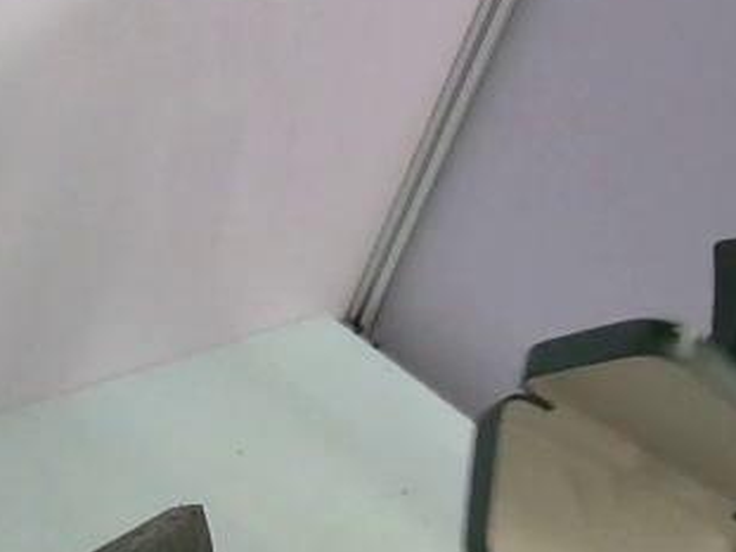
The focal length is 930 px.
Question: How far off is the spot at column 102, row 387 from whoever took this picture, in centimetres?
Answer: Roughly 80.2 centimetres from the viewpoint.

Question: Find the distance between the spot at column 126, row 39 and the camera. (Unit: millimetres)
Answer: That's 630 millimetres.

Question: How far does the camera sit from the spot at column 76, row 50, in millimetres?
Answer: The spot at column 76, row 50 sits about 605 millimetres away.

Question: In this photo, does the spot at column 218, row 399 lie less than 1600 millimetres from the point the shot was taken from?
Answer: yep

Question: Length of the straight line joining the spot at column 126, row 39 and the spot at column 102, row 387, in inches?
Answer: Looks like 12.0 inches.

